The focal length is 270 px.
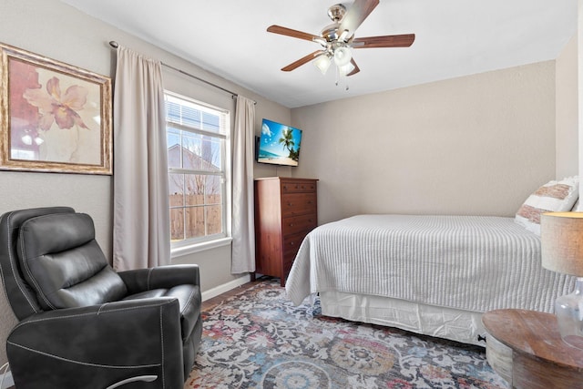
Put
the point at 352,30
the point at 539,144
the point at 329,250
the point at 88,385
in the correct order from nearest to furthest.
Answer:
the point at 88,385 < the point at 352,30 < the point at 329,250 < the point at 539,144

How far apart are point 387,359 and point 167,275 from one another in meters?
1.64

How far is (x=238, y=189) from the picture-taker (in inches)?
132

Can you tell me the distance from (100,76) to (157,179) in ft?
2.93

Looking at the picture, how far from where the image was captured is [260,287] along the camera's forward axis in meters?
3.35

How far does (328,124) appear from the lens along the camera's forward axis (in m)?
4.30

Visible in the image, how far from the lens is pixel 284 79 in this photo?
342 cm

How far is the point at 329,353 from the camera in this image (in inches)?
75.7

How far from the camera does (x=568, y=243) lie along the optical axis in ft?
3.43

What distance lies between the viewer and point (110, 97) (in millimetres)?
2188

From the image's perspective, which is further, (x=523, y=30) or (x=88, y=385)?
(x=523, y=30)

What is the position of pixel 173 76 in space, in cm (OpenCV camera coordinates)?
(-118, -118, 271)

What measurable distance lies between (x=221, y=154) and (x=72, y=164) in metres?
1.58

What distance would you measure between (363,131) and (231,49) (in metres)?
2.19

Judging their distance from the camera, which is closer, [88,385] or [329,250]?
[88,385]

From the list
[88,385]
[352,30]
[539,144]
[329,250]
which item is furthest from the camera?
[539,144]

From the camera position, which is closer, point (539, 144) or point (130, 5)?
point (130, 5)

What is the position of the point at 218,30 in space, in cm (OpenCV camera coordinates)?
(-63, -141, 234)

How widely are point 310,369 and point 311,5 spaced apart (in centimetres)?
256

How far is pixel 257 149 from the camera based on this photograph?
12.6 feet

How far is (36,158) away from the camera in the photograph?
70.7 inches

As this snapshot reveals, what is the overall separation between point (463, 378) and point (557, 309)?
0.81 meters

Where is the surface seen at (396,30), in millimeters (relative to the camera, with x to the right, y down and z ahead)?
(925, -1442, 2395)
